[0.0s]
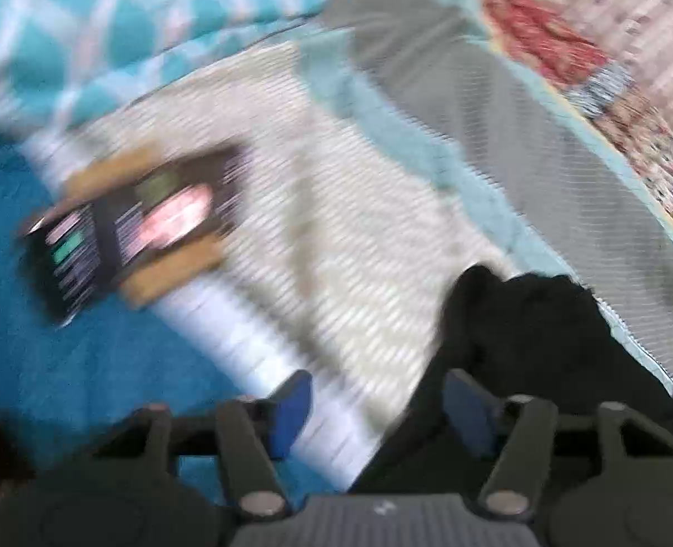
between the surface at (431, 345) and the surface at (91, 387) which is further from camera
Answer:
surface at (431, 345)
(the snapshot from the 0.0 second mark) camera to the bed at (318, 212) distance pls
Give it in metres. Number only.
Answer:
0.347
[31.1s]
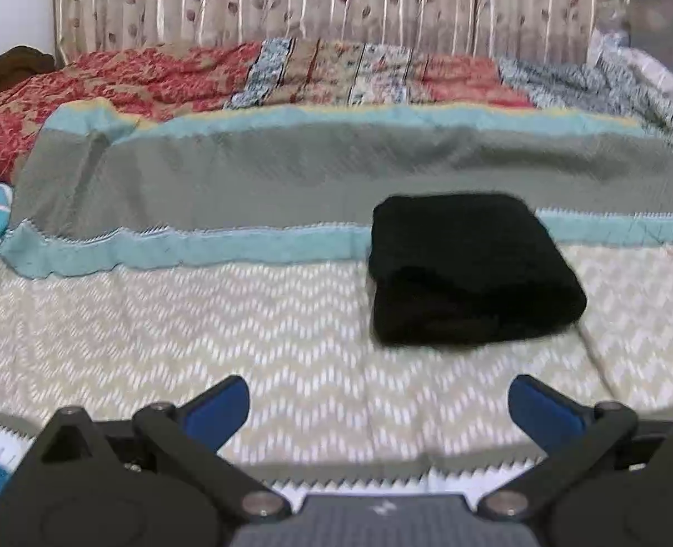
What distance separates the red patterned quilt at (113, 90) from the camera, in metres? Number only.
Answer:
0.803
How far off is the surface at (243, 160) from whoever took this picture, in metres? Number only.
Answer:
0.670
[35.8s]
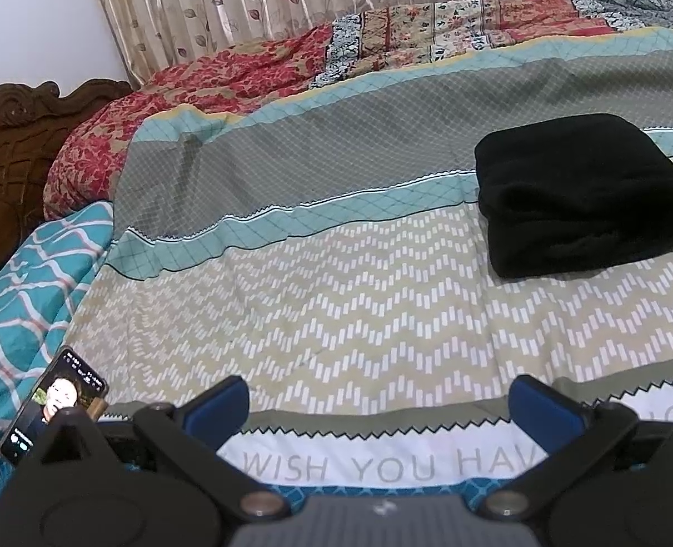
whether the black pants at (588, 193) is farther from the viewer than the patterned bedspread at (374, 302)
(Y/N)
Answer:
N
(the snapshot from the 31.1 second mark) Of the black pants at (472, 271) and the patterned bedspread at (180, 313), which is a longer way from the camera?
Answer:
patterned bedspread
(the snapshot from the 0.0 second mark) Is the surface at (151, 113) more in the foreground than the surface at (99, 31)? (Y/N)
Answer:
N
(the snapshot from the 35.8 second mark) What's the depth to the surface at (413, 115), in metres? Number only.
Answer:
0.625
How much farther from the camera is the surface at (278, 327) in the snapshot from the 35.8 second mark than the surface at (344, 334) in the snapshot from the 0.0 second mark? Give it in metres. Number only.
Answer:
0.099
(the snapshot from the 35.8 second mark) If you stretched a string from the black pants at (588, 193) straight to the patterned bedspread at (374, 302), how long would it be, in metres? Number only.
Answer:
0.209
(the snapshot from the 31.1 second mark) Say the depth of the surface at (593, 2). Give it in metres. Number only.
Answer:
1.021
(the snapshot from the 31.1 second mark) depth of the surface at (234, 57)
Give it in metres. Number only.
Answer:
0.969
